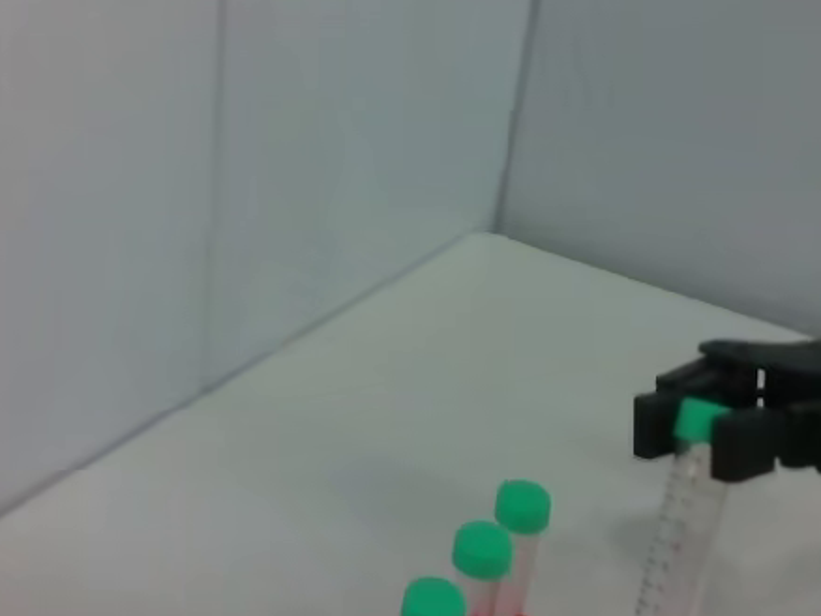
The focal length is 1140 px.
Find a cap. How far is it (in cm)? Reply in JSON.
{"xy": [432, 609], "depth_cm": 37.0}
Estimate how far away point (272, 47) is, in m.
0.62
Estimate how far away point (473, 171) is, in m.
0.90
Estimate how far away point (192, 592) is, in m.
0.53
